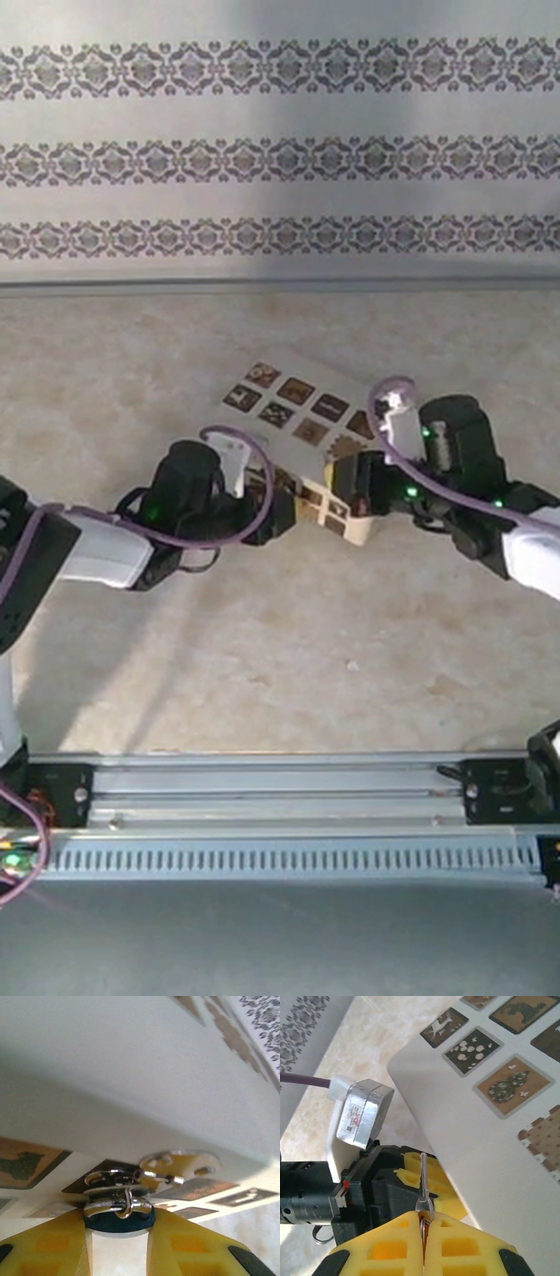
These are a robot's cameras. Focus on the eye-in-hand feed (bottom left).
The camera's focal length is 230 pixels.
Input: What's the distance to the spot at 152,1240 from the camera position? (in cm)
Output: 7.4
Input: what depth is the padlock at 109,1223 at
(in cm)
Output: 7.5
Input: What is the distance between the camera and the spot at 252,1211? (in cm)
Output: 28.7
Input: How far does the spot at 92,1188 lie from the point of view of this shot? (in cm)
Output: 7.0
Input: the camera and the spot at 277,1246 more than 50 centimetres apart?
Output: no
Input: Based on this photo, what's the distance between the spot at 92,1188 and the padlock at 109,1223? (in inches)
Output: 0.6
